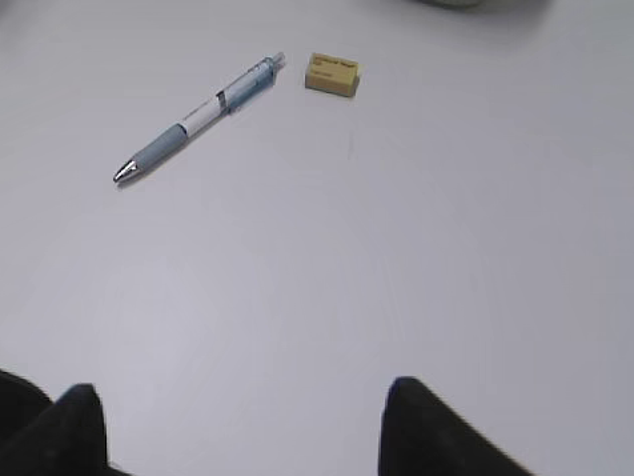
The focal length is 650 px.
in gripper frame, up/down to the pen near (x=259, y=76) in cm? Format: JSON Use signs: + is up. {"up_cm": 2.6}
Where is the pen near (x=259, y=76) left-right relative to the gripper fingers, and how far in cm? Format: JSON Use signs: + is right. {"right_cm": 1.4}
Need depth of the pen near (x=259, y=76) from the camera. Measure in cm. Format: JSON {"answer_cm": 42.6}
